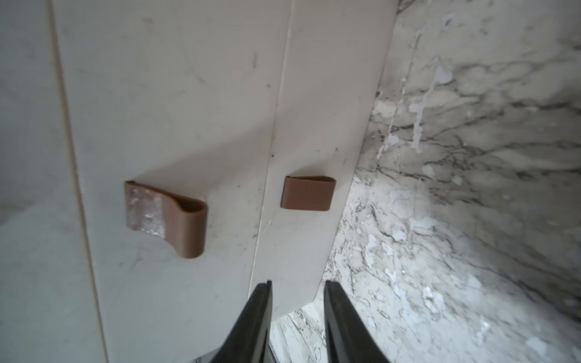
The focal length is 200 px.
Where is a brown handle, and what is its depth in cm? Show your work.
Pixel: (308, 193)
Endpoints: (307, 210), (308, 175)
Span in pixels = sqrt((308 - 307)^2 + (210 - 175)^2) = 35 px
Physical span: about 2.2 cm
Distance from the camera = focal length * physical span / span in pixels = 200 * 2.2 / 35 = 12.6 cm
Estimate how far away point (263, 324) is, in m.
0.083
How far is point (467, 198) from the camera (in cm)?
10.3
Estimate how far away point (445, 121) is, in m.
0.109
